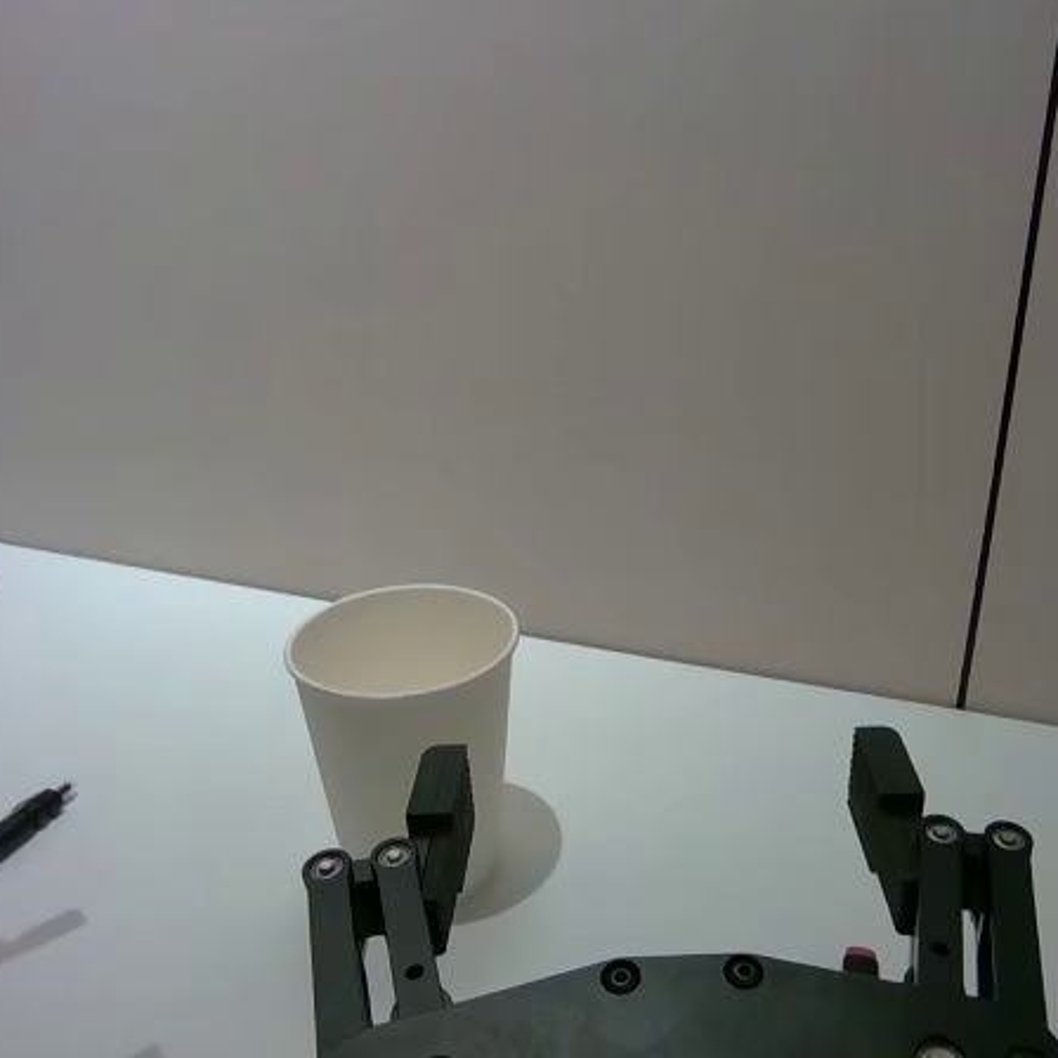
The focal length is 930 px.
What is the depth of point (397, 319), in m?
0.54
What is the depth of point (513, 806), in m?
0.45
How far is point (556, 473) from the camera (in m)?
0.55
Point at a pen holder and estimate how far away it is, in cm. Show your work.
Pixel: (407, 716)
Opposite edges: (306, 720), (505, 741)
Size in the image = sqrt((505 - 306)^2 + (741 - 720)^2) = 200 px
Actual size ≈ 7.7 cm
Distance = focal length * actual size / size in the image = 930 * 7.7 / 200 = 35.8 cm
